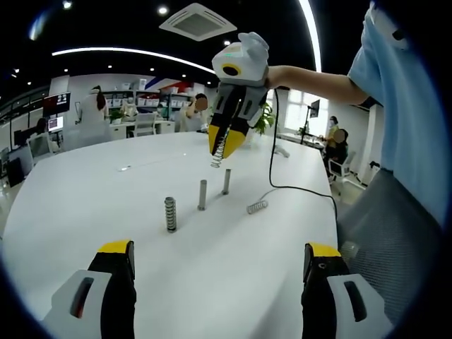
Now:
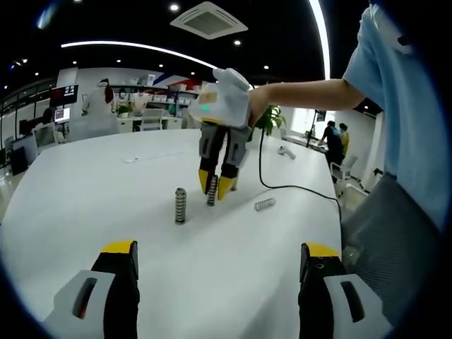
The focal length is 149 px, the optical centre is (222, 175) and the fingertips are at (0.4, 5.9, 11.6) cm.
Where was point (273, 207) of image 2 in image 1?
[266, 209]
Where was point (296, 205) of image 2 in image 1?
[291, 205]
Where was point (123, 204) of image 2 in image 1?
[116, 214]
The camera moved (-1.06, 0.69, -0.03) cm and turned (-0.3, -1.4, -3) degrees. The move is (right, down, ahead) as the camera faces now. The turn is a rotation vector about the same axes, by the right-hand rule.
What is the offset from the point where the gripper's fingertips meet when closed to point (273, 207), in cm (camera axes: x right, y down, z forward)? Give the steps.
In image 1: (266, 209)
Lens distortion: small
Corrected for the turn = (266, 209) rotated by (0.3, 1.4, 3) degrees = (268, 211)
Disparity in x = 268 - 273 = -5 px, too small to triangulate
Depth by eye ≈ 30.1 cm
Right of the camera ≈ 11.0 cm
Down from the camera ≈ 6.8 cm
From the fingertips = (right, down, depth) - fingertips = (11.0, 6.8, 30.1) - (0.4, 5.9, 11.6) = (10.6, 0.9, 18.5) cm
Would the fingertips close on that exact spot? no
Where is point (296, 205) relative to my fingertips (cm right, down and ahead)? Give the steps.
In image 1: (291, 205)
Lens distortion: small
Corrected for the turn = (291, 205) rotated by (0.3, 1.4, 3) degrees = (294, 208)
Disparity in y = 208 - 205 = 3 px, too small to triangulate
Depth by eye ≈ 32.0 cm
Right of the camera ≈ 17.9 cm
Down from the camera ≈ 7.0 cm
From the fingertips = (right, down, depth) - fingertips = (17.9, 7.0, 32.0) - (0.4, 5.9, 11.6) = (17.5, 1.1, 20.4) cm
Would the fingertips close on that exact spot? no
